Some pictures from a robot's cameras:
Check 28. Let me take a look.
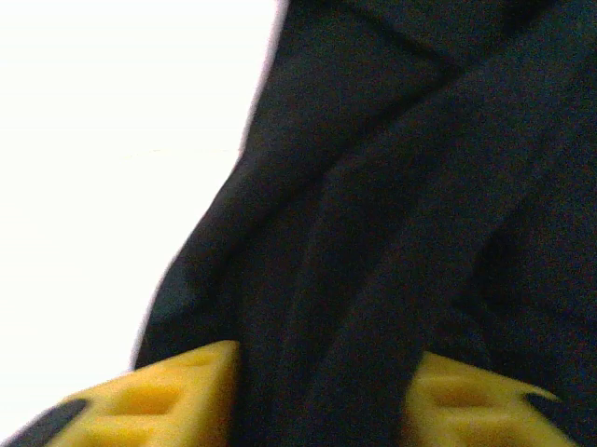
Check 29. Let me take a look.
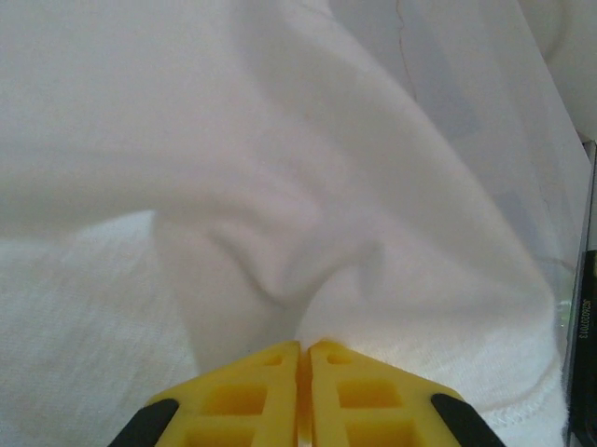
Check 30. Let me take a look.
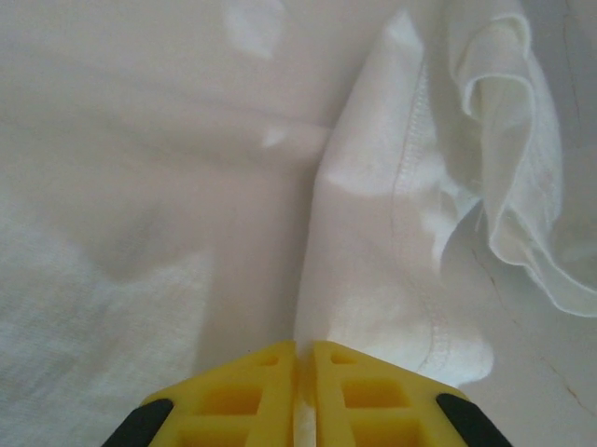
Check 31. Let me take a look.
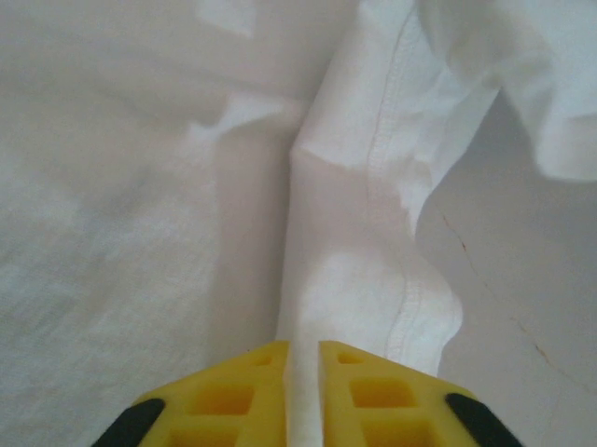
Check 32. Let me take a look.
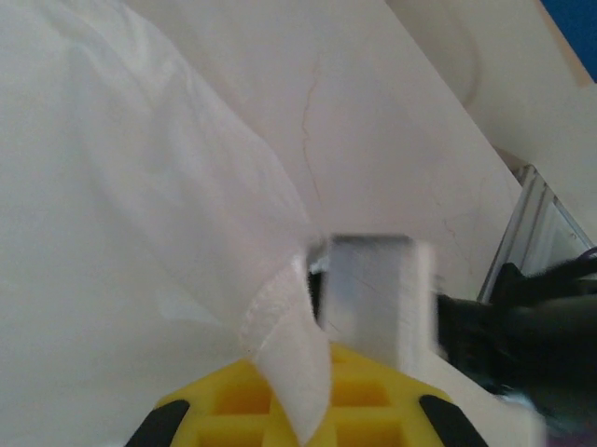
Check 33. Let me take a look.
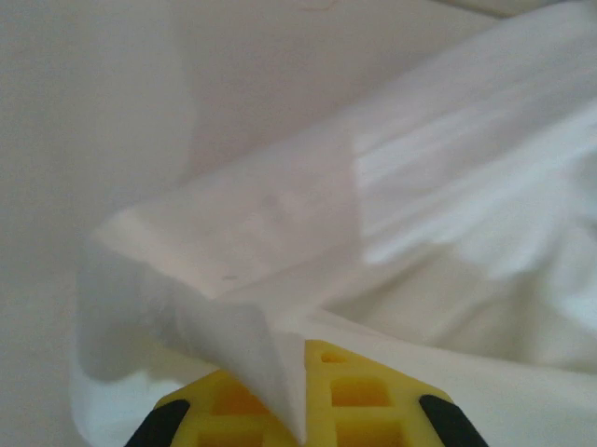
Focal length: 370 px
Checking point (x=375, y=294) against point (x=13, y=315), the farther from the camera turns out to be point (x=375, y=294).
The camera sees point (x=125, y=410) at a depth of 20.6 centimetres.
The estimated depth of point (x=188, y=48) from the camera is 30.5 centimetres.
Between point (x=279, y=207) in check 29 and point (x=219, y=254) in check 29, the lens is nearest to point (x=219, y=254) in check 29.
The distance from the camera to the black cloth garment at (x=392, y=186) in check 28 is 7.8 centimetres.
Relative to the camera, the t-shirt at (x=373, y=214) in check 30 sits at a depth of 12.7 centimetres.
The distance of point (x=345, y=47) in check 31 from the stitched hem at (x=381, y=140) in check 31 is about 3.5 centimetres.
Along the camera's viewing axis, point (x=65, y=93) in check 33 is 24.9 centimetres out.
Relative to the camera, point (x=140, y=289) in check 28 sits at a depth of 17.5 centimetres.
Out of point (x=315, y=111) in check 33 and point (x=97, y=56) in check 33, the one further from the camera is point (x=315, y=111) in check 33.
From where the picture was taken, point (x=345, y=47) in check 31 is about 12.9 centimetres away.
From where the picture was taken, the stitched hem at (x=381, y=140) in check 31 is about 13.6 centimetres away.
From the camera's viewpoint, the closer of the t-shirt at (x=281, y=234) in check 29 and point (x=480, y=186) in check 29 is the t-shirt at (x=281, y=234) in check 29.
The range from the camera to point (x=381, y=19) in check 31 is 12.7 centimetres.
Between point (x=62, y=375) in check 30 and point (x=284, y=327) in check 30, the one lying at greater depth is point (x=284, y=327) in check 30.
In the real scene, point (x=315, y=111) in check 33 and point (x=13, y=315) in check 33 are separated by 27.4 centimetres, point to point.
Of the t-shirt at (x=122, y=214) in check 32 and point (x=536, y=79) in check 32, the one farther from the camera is point (x=536, y=79) in check 32.
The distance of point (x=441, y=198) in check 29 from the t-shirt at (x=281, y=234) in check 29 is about 10.9 centimetres.
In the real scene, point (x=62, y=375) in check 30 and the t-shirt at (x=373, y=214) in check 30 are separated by 10.0 centimetres, point to point.
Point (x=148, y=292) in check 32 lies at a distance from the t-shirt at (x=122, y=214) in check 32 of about 5.8 centimetres.
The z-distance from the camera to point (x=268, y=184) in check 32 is 32.7 centimetres.
